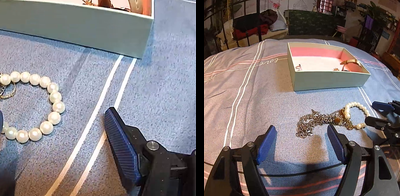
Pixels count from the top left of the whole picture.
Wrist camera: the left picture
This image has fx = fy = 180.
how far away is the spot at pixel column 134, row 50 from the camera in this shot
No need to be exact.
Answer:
It's 0.16 m away.
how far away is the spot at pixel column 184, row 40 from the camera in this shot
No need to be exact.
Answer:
It's 0.17 m away.
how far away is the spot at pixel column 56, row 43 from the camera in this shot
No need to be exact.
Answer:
It's 0.17 m away.
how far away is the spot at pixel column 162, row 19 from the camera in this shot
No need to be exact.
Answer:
It's 0.19 m away.
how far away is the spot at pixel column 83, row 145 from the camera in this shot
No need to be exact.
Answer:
It's 0.13 m away.
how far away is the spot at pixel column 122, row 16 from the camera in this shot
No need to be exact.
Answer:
It's 0.13 m away.
